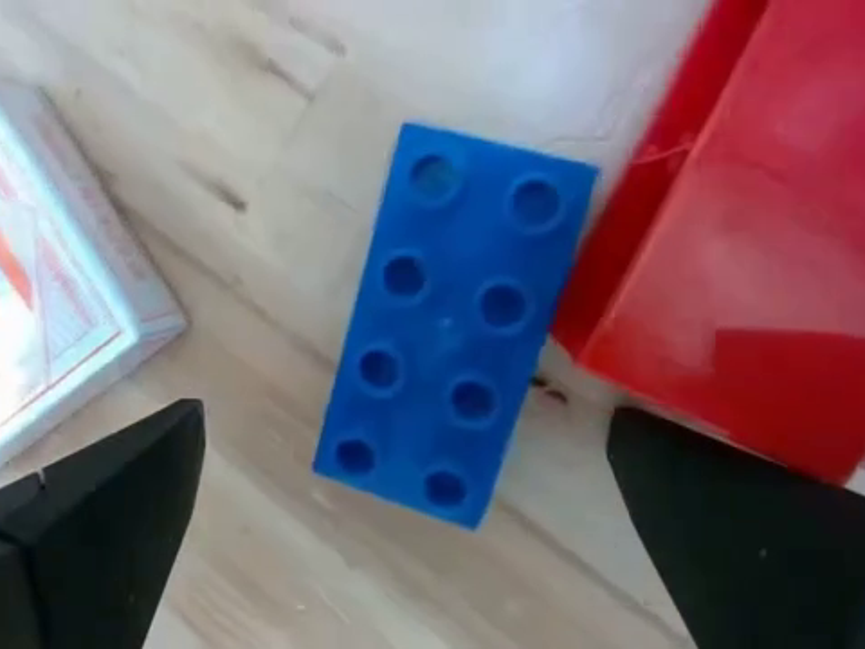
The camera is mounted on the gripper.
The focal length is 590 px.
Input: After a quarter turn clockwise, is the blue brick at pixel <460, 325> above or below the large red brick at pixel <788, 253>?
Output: Above.
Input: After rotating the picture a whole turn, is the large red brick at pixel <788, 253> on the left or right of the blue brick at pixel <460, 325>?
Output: Right.
